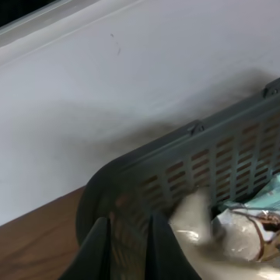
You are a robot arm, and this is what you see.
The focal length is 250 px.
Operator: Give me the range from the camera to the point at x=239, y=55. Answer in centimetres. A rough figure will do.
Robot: approx. 52 cm
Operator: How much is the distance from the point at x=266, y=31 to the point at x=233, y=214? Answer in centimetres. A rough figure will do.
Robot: approx. 36 cm
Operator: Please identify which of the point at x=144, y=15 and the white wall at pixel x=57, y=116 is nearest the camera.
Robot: the point at x=144, y=15
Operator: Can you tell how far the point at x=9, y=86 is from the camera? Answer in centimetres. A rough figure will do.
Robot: approx. 35 cm
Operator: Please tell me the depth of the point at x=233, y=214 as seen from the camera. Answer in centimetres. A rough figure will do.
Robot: approx. 38 cm
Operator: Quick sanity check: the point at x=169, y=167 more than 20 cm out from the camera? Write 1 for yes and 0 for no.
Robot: 1
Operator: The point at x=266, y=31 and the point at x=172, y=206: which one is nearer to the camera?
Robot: the point at x=172, y=206
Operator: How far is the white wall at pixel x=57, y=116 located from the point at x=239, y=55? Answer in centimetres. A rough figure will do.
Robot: approx. 38 cm
